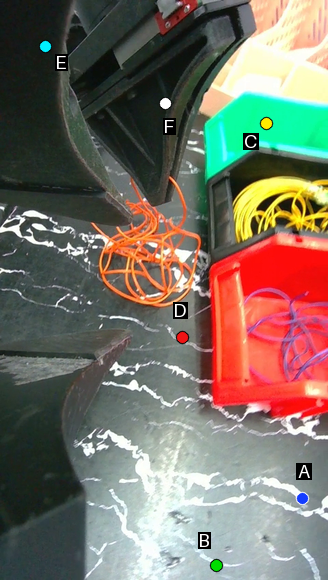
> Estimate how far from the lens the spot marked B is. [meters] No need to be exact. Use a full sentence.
The distance between the camera and the spot marked B comes out to 0.18 meters.
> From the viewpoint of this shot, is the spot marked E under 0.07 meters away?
Yes.
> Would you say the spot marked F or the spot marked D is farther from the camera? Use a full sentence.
Measured from the camera, the farther of the spot marked F and the spot marked D is the spot marked D.
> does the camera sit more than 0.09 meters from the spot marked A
Yes.
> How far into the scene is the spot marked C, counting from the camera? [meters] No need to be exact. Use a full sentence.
Measured from the camera, the spot marked C is 0.38 meters away.
